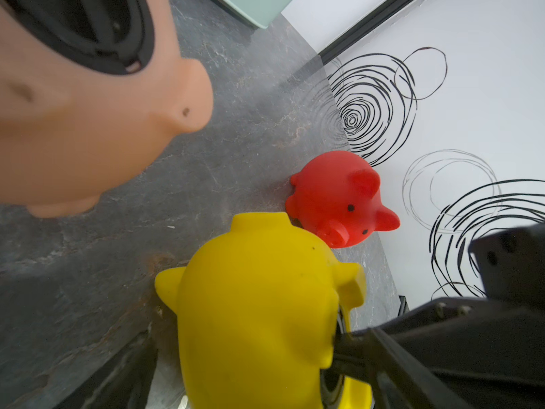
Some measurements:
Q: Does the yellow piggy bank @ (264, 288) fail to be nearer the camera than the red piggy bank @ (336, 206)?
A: No
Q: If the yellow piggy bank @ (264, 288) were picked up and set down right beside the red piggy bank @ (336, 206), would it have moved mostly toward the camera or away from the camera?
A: Away from the camera
